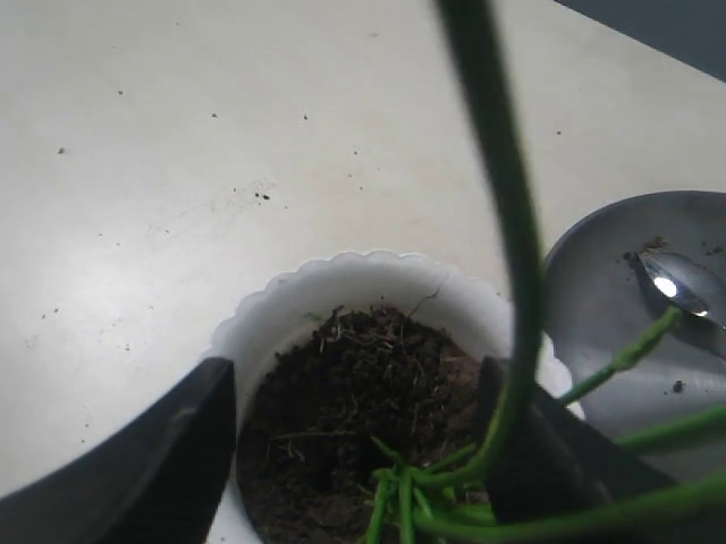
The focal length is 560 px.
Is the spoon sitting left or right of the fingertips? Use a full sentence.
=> The spoon is positioned to the gripper's right.
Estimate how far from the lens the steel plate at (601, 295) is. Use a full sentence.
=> The camera is separated from the steel plate by 29.1 centimetres.
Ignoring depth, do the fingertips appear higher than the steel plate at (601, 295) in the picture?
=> No.
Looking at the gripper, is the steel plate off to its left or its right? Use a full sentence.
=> With the gripper as reference, the steel plate sits to the right.
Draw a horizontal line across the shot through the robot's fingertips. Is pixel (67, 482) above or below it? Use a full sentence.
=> In the shot, pixel (67, 482) is below the robot's fingertips.
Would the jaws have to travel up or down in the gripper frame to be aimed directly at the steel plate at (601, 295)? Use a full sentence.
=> In the end effector's frame, pointing straight at the steel plate at (601, 295) requires the gripper to move down.
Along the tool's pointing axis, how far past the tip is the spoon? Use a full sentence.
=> In the pointing direction, the distance still to close between the jaws and the spoon is 16.2 centimetres.
